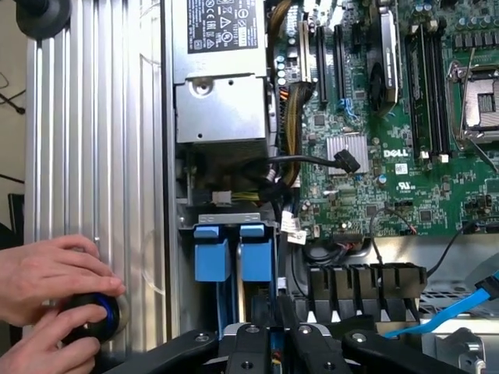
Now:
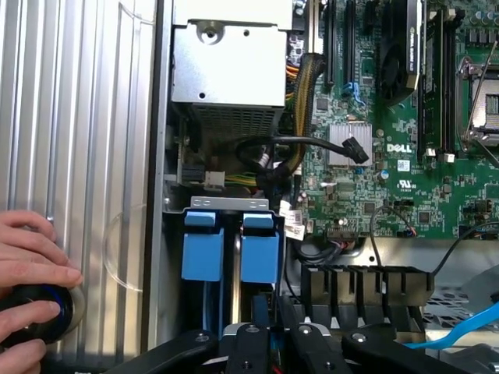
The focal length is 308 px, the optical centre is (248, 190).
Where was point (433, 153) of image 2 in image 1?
[426, 156]
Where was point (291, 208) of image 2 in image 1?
[292, 217]
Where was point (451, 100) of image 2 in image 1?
[443, 103]
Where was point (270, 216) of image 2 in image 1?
[261, 226]
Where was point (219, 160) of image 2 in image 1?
[232, 179]
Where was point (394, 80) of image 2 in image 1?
[379, 95]
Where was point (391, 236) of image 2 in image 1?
[394, 235]
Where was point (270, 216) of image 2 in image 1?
[262, 226]
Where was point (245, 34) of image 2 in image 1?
[230, 84]
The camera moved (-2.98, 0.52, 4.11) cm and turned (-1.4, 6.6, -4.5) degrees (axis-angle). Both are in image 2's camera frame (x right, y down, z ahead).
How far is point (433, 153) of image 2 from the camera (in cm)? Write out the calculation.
Same point in image 1: (426, 156)
Lens distortion: small
Corrected for the turn = (426, 156) rotated by (1.4, -6.6, 4.5) degrees = (384, 162)
Shift in x = 384 - 433 = -49 px
Pixels from centre = 384 - 248 = 136 px
Depth = (focal length * move right - pixels from centre * move ahead) / shift = (308 * (-2.98) - 136 * 4.11) / (-49) = (-917.84 - 558.96) / (-49) = -1476.8 / (-49) = 30.1 cm
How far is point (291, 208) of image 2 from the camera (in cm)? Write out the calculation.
Same point in image 1: (292, 217)
Lens distortion: small
Corrected for the turn = (292, 217) rotated by (1.4, -6.6, 4.5) degrees = (254, 211)
Shift in x = 254 - 291 = -37 px
Pixels from centre = 254 - 248 = 6 px
Depth = (focal length * move right - pixels from centre * move ahead) / shift = (308 * (-2.98) - 6 * 4.11) / (-37) = (-917.84 - 24.66) / (-37) = -942.5 / (-37) = 25.5 cm
